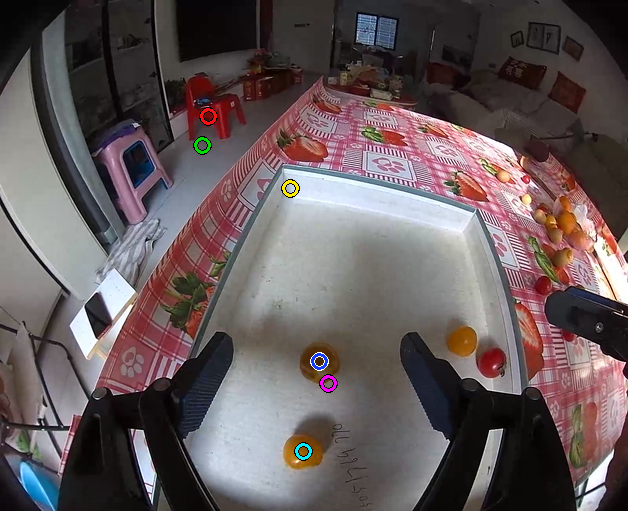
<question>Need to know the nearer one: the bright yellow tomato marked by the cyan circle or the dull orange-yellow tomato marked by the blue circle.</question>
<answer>The bright yellow tomato</answer>
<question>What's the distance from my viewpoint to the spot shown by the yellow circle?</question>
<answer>23.4 centimeters</answer>
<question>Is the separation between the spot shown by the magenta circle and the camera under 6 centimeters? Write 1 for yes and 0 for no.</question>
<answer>0</answer>
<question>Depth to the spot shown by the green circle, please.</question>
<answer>153.7 centimeters</answer>
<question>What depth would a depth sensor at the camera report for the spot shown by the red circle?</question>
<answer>146.6 centimeters</answer>
